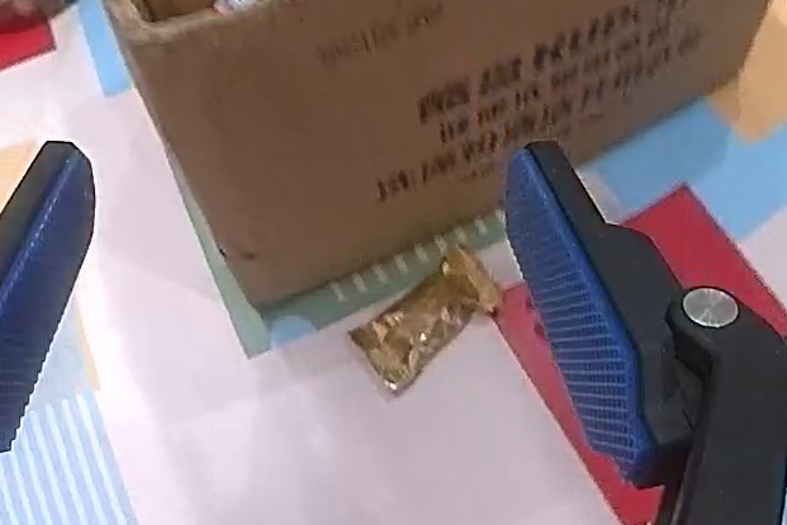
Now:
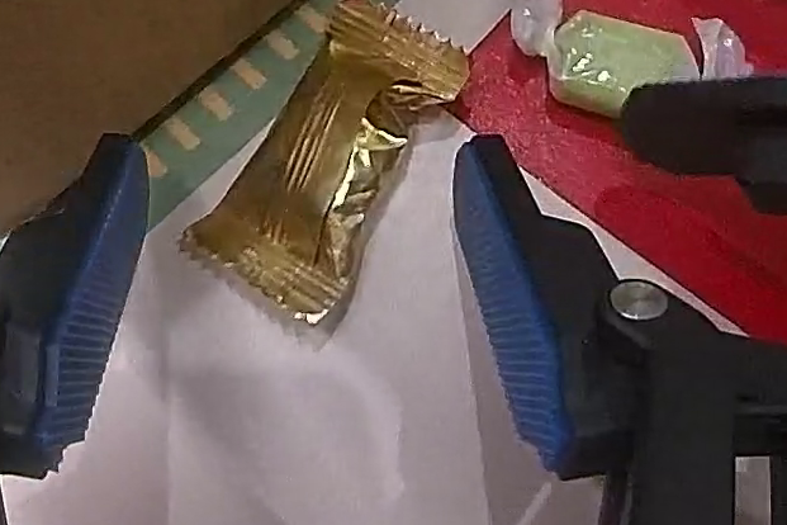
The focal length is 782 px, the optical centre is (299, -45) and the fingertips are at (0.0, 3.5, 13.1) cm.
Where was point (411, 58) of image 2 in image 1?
[478, 283]
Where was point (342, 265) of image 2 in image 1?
[412, 368]
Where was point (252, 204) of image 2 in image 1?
[383, 329]
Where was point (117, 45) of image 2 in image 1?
[343, 244]
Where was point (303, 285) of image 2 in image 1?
[393, 371]
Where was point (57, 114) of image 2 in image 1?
[306, 266]
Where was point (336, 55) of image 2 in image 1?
[444, 272]
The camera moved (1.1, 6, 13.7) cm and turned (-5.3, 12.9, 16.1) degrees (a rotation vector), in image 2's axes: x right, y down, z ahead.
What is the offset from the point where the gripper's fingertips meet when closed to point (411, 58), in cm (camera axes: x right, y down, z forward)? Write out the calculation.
Match in image 1: (478, 283)
Lens distortion: too large to triangulate
Depth by eye ≈ 13.2 cm
Right of the camera = (x - centre x) × depth / focal length = (411 - 299) × 13.2 / 782 = 1.9 cm
Down from the camera = (y - centre y) × depth / focal length = (58 - (-45)) × 13.2 / 782 = 1.7 cm
From the fingertips = (right, down, depth) - fingertips = (1.9, 1.7, 13.2) - (0.0, 3.5, 13.1) = (1.9, -1.8, 0.1) cm
Between the fingers? maybe
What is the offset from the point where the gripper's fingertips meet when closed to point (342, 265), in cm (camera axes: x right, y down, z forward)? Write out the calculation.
Match in image 1: (412, 368)
Lens distortion: too large to triangulate
Depth by eye ≈ 11.5 cm
Right of the camera ≈ 0.7 cm
Down from the camera ≈ 4.8 cm
From the fingertips = (right, down, depth) - fingertips = (0.7, 4.8, 11.5) - (0.0, 3.5, 13.1) = (0.7, 1.3, -1.6) cm
Between the fingers? yes
